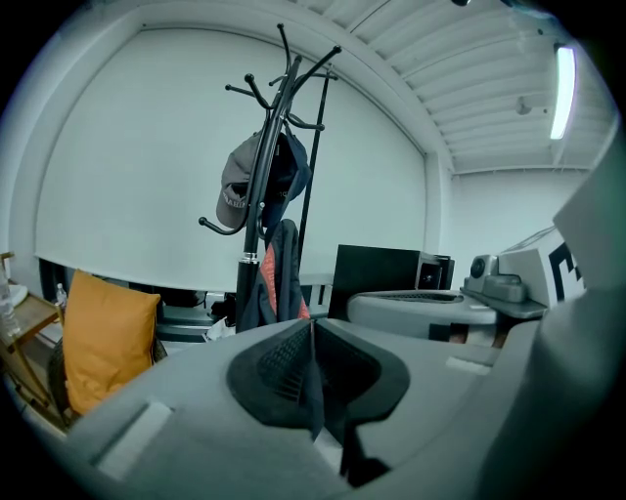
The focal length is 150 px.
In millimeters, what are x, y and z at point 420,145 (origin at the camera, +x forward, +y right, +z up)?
(1548, 1492, 1433)

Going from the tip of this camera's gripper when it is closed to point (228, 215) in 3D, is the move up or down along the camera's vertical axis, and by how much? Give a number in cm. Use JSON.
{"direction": "up", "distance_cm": 14.6}

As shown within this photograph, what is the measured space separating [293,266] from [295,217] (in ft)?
1.92

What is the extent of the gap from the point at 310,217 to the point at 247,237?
549 mm

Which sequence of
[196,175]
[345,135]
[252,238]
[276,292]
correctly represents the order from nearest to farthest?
[276,292], [252,238], [196,175], [345,135]

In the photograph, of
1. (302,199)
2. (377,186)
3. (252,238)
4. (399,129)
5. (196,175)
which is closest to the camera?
(252,238)

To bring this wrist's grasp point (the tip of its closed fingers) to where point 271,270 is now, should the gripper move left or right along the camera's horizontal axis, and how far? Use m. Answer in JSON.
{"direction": "left", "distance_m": 0.068}

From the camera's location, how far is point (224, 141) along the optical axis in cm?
55.0

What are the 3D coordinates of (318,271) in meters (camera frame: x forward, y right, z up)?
(0.883, 0.031, -0.145)

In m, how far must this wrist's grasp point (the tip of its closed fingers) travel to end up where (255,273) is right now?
0.26

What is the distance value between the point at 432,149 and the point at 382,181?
1463 millimetres

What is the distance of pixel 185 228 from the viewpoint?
20.29 inches

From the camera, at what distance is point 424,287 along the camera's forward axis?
59.3 centimetres

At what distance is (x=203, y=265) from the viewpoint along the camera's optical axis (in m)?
0.57

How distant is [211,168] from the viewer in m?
0.54

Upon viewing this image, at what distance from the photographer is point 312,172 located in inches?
31.74

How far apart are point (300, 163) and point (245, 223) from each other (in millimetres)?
190

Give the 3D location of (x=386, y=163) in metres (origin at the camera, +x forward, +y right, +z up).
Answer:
(1.170, 0.678, 0.782)

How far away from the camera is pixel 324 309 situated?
1420 mm

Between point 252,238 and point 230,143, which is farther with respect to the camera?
point 230,143

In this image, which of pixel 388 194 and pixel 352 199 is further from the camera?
pixel 388 194

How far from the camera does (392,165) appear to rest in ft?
4.01

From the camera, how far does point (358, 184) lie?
3.270 ft

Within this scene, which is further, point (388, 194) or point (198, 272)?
point (388, 194)

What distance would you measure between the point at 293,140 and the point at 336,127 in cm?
82.5

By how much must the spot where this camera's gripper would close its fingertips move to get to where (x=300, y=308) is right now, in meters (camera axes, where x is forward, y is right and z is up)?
(0.130, -0.029, -0.049)

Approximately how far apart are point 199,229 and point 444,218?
8.066 feet
